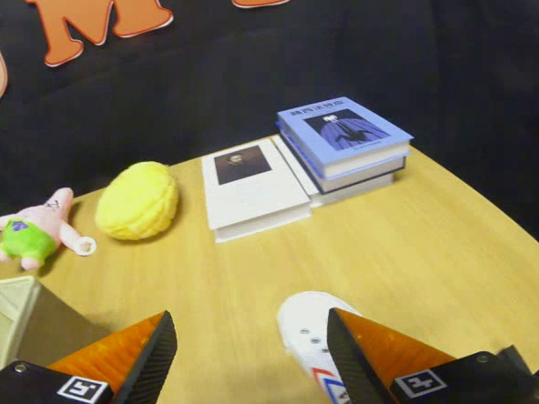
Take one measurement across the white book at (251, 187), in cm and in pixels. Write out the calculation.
True span ≈ 15.7 cm
Edge pixels: (206, 200), (294, 175)
Span in pixels = √((294 - 206)² + (200 - 175)²) = 91 px
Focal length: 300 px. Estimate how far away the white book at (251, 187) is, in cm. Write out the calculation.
Distance from the camera = focal length × true span / span in pixels = 300 × 15.7 / 91 = 51.8 cm
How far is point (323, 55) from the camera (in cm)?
70.6
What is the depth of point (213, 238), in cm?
46.5
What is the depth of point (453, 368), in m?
0.06
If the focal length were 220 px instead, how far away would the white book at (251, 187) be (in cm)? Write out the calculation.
Distance from the camera = focal length × true span / span in pixels = 220 × 15.7 / 91 = 38.0 cm
